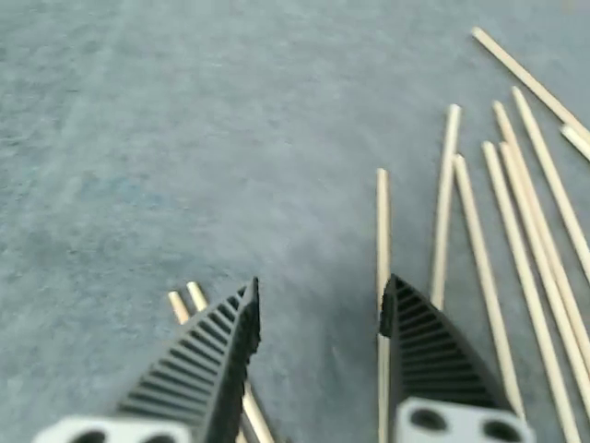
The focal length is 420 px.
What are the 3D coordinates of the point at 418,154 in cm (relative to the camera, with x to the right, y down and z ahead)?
(7.5, -4.0, 24.7)

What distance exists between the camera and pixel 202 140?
249 mm

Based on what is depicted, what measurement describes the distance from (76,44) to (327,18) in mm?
168

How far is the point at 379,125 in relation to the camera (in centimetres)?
25.4

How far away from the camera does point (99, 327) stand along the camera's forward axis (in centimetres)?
20.9

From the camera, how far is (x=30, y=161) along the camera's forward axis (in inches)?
9.53

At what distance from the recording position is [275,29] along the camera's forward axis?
0.918 feet

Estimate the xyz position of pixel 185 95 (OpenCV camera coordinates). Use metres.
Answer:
(-0.067, -0.079, 0.260)

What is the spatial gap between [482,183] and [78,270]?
22.8cm

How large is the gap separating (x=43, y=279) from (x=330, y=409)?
0.160m

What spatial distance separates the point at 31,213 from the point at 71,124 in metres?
0.059

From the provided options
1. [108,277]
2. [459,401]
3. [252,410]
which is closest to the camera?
[459,401]

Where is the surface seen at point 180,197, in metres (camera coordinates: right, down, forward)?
(-0.064, -0.014, 0.235)

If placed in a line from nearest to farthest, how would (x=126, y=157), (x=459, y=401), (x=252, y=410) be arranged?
(x=459, y=401) → (x=252, y=410) → (x=126, y=157)

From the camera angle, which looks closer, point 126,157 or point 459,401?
point 459,401

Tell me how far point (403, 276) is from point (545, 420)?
0.302 ft

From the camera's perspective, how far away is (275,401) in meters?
0.198

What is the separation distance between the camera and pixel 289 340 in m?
0.208

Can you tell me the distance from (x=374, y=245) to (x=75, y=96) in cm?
20.4

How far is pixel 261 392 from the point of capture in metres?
0.199

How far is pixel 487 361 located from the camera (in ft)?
0.676

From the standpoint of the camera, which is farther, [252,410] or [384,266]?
[384,266]

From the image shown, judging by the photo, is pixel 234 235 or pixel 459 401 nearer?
pixel 459 401
